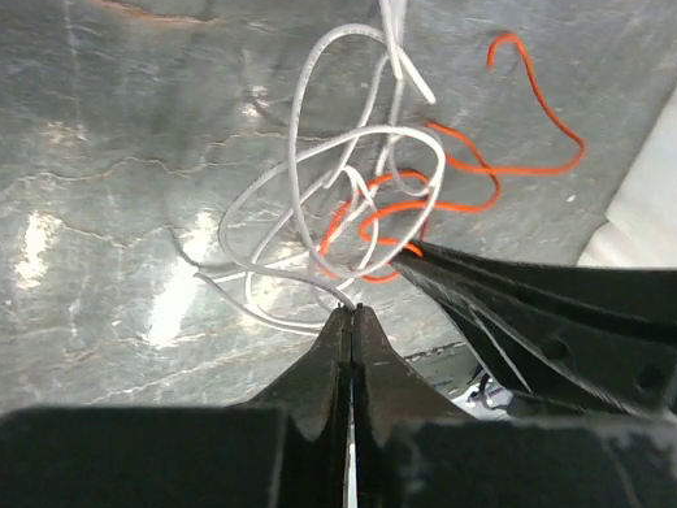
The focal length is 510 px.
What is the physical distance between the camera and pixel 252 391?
0.881 feet

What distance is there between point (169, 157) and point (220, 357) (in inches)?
4.47

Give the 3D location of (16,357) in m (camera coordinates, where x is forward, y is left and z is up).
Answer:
(0.159, 0.099, -0.032)

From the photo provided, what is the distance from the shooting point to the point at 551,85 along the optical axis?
0.221 metres

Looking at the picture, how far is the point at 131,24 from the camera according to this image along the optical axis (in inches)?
4.33

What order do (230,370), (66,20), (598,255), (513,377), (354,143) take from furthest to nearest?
1. (598,255)
2. (230,370)
3. (513,377)
4. (354,143)
5. (66,20)

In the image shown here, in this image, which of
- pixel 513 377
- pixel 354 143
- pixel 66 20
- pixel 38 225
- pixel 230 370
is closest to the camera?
pixel 66 20

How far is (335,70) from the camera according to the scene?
0.149m

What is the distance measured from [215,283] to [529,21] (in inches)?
5.86

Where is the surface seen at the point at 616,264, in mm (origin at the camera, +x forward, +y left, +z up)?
(409, -229, -9)

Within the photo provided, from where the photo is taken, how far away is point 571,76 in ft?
0.736

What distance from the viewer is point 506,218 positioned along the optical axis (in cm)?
29.7

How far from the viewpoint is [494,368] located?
222 millimetres

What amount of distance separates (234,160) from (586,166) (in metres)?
0.246

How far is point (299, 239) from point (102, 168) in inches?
3.26

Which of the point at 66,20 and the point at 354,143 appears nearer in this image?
the point at 66,20

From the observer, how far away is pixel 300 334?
9.98 inches

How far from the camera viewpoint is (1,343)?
5.98 inches

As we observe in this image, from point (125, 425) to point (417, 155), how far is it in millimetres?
181

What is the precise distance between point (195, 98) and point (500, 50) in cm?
11.6

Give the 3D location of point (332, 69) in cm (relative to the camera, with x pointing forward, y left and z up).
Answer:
(14.8, 0.2, 5.4)

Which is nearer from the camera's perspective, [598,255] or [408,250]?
[408,250]

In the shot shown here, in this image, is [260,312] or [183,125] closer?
[183,125]
